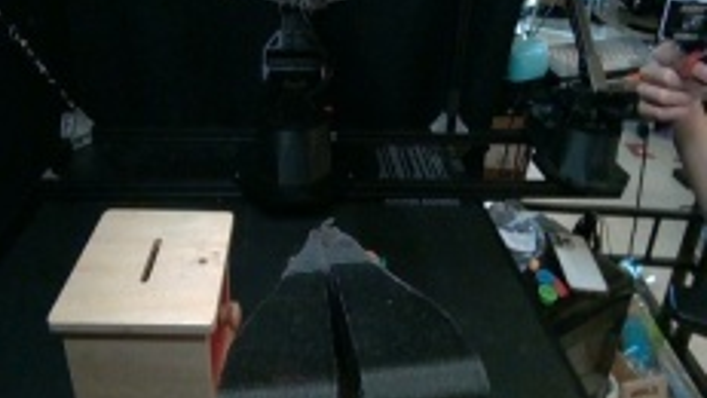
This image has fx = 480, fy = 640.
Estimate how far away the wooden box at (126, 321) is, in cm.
41.3
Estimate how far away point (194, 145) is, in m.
0.87
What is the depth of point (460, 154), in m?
0.91
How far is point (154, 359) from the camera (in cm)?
42.7
